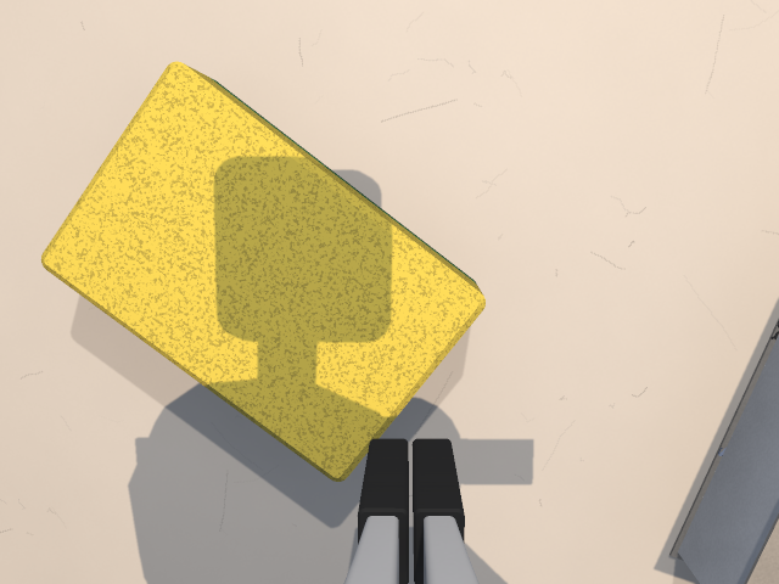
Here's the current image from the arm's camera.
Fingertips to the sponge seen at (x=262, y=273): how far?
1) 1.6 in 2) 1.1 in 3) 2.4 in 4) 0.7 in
3)
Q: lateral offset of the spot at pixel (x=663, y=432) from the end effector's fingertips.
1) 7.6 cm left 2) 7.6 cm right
2)
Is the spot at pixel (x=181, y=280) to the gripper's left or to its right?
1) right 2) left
2)
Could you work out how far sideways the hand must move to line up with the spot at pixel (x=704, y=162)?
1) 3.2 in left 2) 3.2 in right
2)
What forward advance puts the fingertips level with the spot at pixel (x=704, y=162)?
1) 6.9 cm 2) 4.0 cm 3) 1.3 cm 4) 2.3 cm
2)
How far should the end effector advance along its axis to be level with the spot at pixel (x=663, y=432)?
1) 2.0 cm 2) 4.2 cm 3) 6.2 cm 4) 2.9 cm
2)
